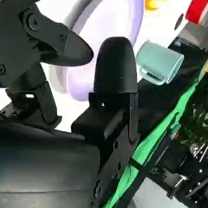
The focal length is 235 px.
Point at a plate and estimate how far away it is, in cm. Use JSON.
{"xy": [109, 21], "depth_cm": 36.2}
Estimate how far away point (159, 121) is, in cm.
99.3
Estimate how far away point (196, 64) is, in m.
1.164
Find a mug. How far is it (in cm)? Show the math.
Pixel: (159, 63)
Edge pixels: (148, 81), (164, 46)
Apparent size = sqrt((164 - 148)^2 + (81 - 46)^2) = 38 px
Real size ≈ 9.1 cm
Depth = focal length * real size / apparent size = 235 * 9.1 / 38 = 56.3 cm
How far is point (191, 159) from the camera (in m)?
3.754
